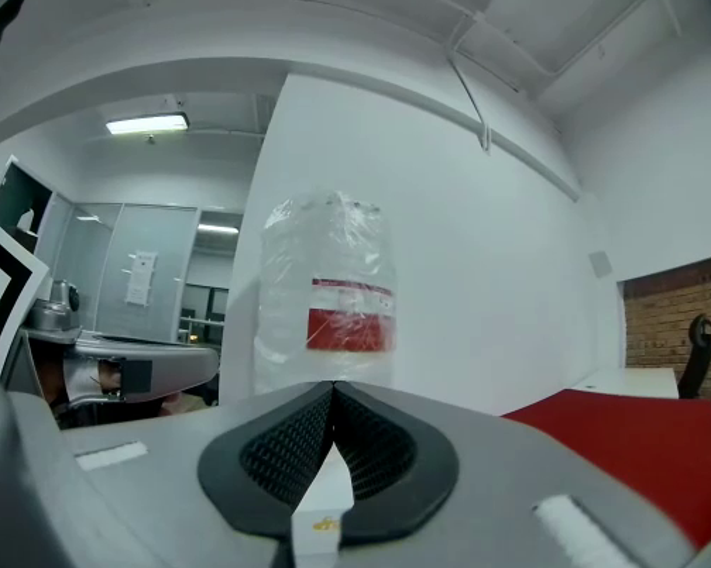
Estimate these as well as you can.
Q1. Quick one: depth of the bottle @ (332, 298) (m)? Digits only.
A1. 0.280

Q2. Quick one: depth of the spot at pixel (233, 205) (m)? Digits only.
A2. 2.134

Q3. Quick one: depth of the spot at pixel (203, 214) (m)? Digits only.
A3. 2.137

Q4. Quick one: depth of the spot at pixel (288, 317) (m)? Digits only.
A4. 0.283

Q5. Quick one: depth of the spot at pixel (270, 103) (m)? Digits only.
A5. 1.626

Q6. Quick one: depth of the spot at pixel (151, 388) (m)? Digits only.
A6. 0.082

